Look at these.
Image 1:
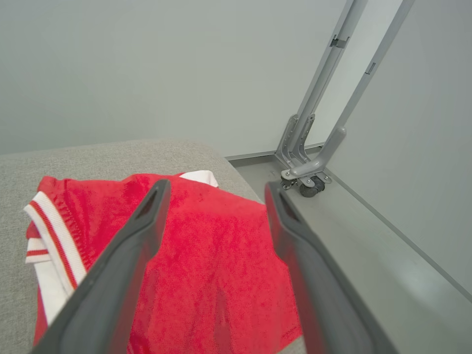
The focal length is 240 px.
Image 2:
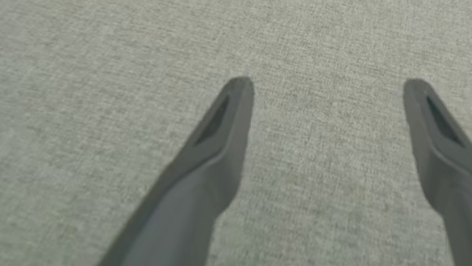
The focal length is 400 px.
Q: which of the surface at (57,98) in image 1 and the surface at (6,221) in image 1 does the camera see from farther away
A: It's the surface at (57,98) in image 1.
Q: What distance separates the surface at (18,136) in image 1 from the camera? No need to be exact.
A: I'd estimate 484 millimetres.
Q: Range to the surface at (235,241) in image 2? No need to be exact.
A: 134 millimetres, roughly.
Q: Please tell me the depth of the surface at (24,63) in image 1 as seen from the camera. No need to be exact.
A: Depth: 416 millimetres.
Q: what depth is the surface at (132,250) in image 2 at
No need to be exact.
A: That's 71 millimetres.
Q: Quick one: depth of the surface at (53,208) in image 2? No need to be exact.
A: Approximately 145 millimetres.
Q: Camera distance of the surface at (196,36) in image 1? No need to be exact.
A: I'd say 542 millimetres.
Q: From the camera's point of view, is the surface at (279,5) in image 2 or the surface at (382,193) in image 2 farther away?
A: The farther one is the surface at (279,5) in image 2.
